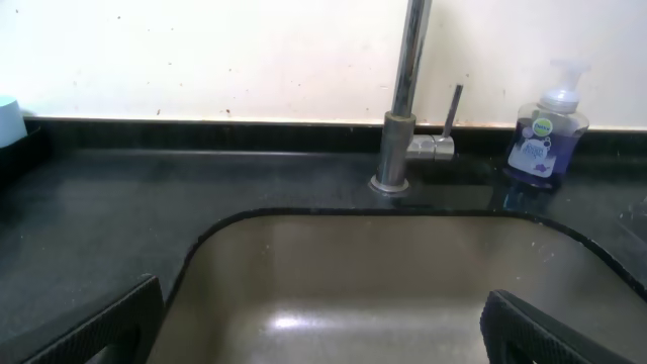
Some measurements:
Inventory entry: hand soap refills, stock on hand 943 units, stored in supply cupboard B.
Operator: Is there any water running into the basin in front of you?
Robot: No, no water is running into the basin.
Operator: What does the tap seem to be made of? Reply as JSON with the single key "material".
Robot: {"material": "metal"}
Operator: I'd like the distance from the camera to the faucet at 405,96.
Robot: Approximately 369 mm
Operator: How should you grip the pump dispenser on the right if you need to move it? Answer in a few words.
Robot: Gently by its body, keeping it upright.
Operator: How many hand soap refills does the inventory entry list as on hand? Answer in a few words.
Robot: 943 units
